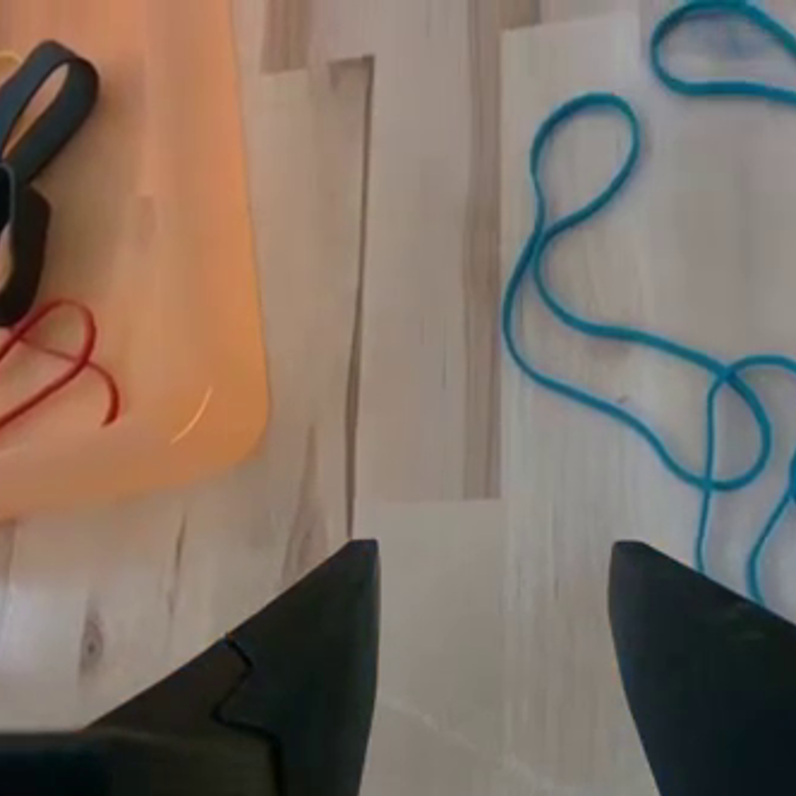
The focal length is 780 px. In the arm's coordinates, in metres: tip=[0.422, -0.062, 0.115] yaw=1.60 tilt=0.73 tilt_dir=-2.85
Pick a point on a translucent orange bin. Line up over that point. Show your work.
Translucent orange bin: pixel (145, 183)
Going straight down, the gripper lands at: (556, 643)
Gap right in the picture: about -0.135 m
Gap up in the picture: about 0.162 m
Picture right, in the arm's axes = (cos(yaw), sin(yaw)) = (cos(1.60), sin(1.60)) = (-0.029, 1.000)
Picture up, in the arm's axes = (-sin(yaw), cos(yaw)) = (-1.000, -0.029)
Move = gap right * picture right + gap up * picture up = -0.135 * (-0.029, 1.000) + 0.162 * (-1.000, -0.029) = (-0.158, -0.140) m
Goal = tip + move = (0.422, -0.062) + (-0.158, -0.140) = (0.264, -0.202) m
Length of the move = sqrt((-0.158)^2 + (-0.140)^2) = 0.211 m
Already lined up (within 0.02 m)? 0.211 >= 0.02, so no
